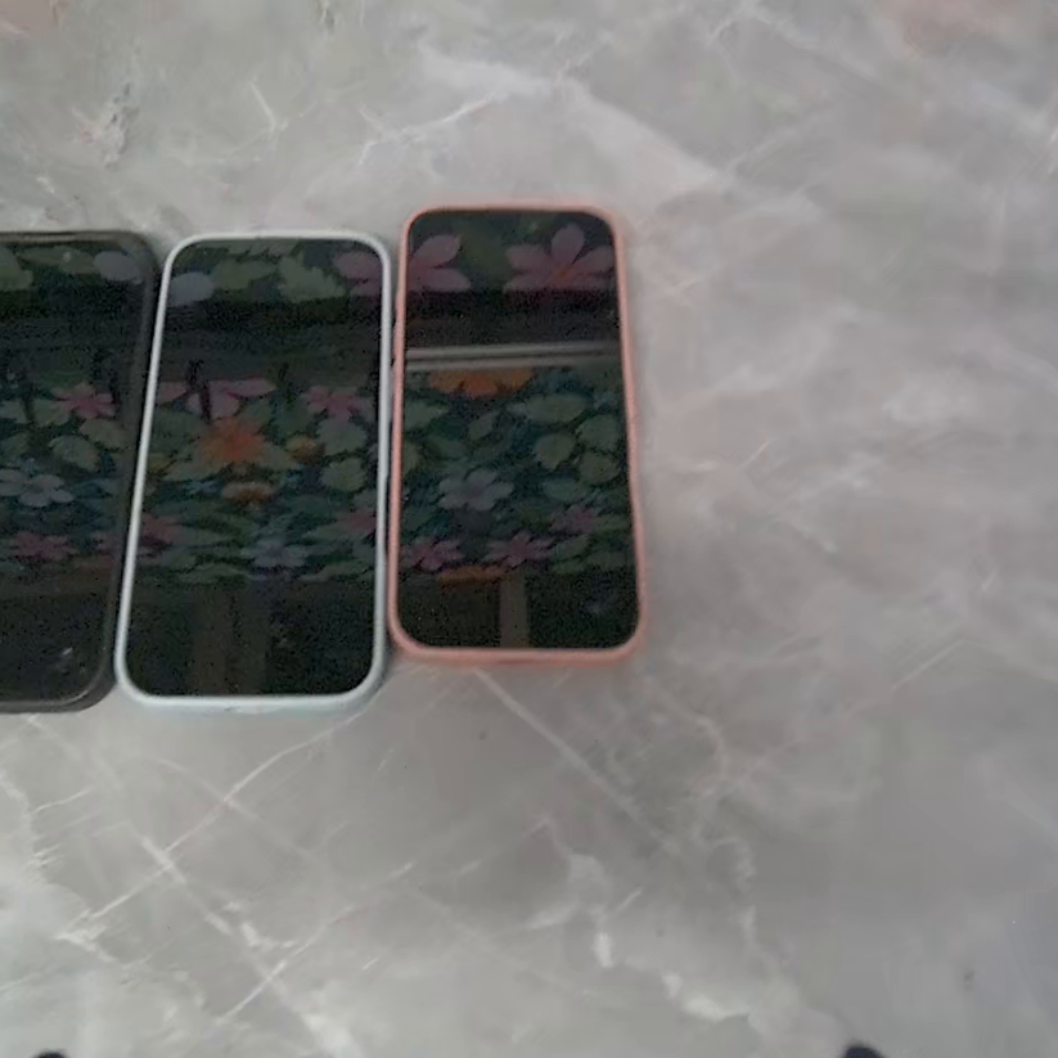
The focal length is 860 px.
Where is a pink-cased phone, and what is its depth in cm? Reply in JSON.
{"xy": [460, 275], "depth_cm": 28.2}
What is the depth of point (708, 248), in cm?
29.8
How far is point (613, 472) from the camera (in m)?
0.257
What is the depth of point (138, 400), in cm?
26.7
